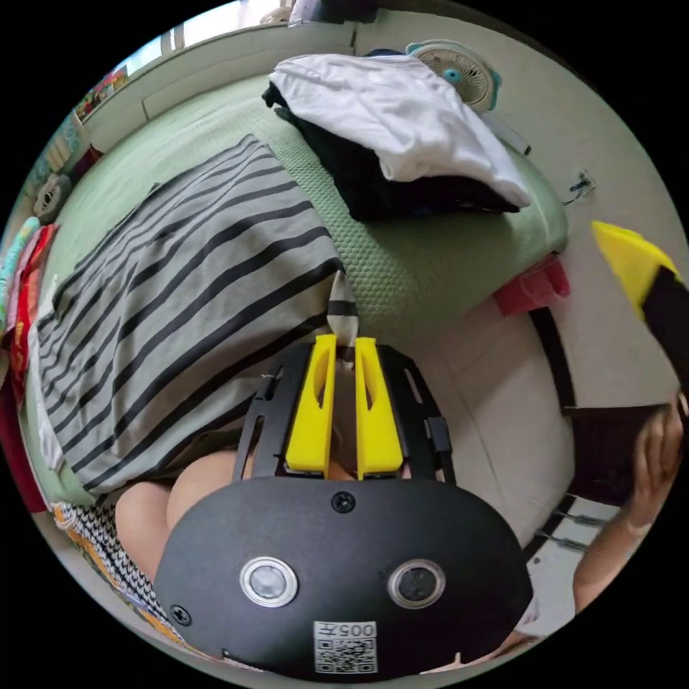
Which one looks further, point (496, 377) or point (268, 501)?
point (496, 377)

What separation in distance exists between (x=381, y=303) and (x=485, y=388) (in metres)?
0.823

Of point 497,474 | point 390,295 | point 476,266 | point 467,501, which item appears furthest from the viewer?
point 497,474

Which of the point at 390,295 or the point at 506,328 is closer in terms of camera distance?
the point at 390,295

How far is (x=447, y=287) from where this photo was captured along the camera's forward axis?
231mm

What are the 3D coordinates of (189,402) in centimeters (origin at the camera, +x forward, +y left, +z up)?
(15.0, 14.8, -4.9)

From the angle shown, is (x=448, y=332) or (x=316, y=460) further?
(x=448, y=332)

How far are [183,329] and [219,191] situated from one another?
0.181m

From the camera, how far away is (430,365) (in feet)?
2.448

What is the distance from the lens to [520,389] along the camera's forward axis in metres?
0.781

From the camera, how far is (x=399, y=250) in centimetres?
19.9

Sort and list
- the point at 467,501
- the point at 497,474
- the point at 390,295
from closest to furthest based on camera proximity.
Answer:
the point at 467,501 < the point at 390,295 < the point at 497,474

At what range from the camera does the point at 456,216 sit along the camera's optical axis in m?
0.214

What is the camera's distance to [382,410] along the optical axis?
80mm

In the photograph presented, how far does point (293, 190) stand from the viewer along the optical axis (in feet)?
0.600

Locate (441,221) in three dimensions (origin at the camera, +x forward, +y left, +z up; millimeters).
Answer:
(209, -118, 163)

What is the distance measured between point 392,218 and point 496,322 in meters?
0.903

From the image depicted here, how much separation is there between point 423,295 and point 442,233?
0.087 metres

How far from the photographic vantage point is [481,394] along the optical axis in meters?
0.751

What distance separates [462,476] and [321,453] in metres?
0.976

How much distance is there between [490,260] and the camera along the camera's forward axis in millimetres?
245

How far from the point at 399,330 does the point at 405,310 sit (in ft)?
0.084

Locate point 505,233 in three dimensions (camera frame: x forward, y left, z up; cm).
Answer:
(24.3, -26.6, 19.7)
